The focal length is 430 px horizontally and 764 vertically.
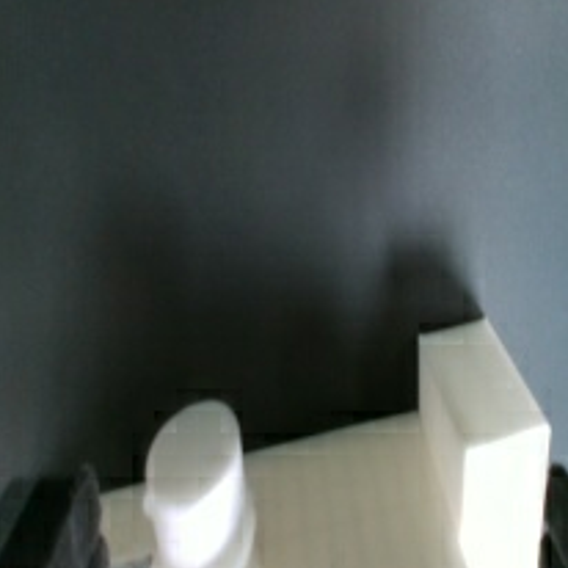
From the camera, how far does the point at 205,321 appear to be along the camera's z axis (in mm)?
121

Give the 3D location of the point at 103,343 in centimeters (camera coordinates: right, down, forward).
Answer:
(-4.9, 0.9, 12.0)

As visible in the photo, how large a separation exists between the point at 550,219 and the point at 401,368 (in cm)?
4.7

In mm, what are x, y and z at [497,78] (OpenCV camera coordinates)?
(55, -30, 111)

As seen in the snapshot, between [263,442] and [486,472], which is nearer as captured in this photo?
[486,472]

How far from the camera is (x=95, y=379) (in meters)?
0.122

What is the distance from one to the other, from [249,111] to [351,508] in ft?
0.209

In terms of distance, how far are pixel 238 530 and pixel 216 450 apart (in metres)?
0.011

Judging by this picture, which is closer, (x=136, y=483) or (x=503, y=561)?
(x=503, y=561)

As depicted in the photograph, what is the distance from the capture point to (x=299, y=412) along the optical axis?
130 mm

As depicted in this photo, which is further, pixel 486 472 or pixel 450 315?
pixel 450 315

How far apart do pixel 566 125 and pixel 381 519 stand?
0.077m

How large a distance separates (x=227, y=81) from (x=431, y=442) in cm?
7.8

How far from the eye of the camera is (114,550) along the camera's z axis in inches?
4.60

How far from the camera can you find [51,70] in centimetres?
10.2

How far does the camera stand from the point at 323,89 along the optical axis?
4.26 inches

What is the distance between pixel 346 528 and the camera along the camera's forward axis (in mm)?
112

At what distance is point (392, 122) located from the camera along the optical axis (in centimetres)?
11.2

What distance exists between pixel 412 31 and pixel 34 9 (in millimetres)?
88

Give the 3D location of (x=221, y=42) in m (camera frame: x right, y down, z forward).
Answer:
(-0.015, -0.032, 0.104)

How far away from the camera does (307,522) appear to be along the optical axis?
0.114m
